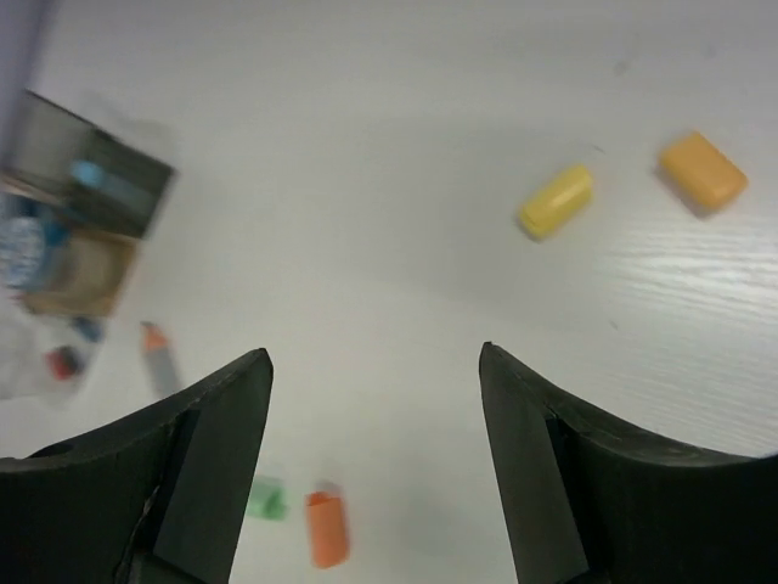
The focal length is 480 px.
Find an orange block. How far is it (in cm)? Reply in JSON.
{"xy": [693, 161], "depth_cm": 24.4}
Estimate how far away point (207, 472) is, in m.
0.097
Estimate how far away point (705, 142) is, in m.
0.243
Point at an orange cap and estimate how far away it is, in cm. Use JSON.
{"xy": [325, 510], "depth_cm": 30.8}
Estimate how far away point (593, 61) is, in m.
0.287
